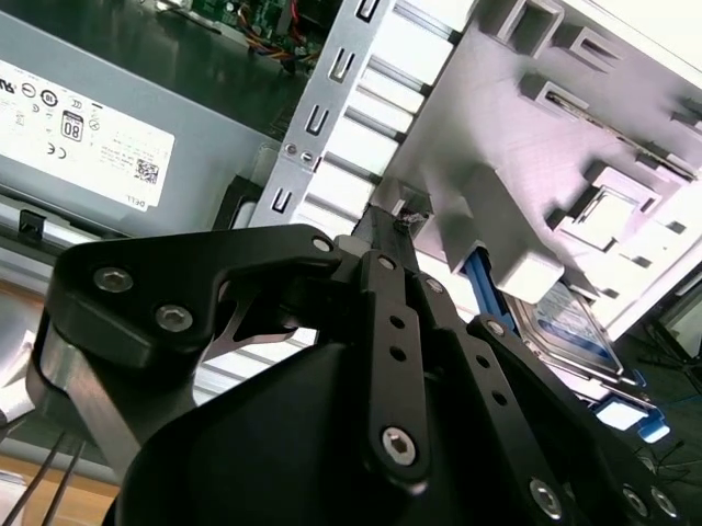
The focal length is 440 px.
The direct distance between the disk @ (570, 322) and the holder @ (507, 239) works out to 0.101 m.
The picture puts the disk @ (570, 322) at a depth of 0.305 m.
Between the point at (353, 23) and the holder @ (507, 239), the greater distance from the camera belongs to the holder @ (507, 239).
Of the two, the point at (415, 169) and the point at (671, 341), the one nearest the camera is the point at (415, 169).
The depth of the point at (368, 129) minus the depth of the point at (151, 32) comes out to 0.052 m.
